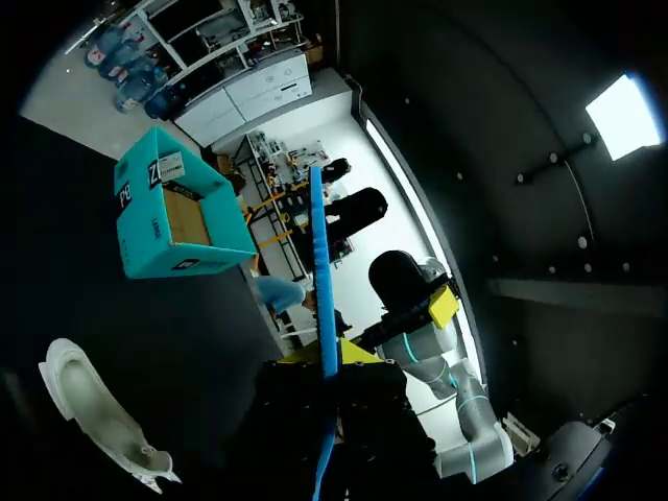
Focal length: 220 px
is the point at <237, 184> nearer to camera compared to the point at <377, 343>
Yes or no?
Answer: No
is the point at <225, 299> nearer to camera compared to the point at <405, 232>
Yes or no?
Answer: Yes
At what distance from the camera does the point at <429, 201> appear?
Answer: 9.4 ft
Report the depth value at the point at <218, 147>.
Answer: 9.0 ft
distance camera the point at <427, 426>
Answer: 9.4 ft
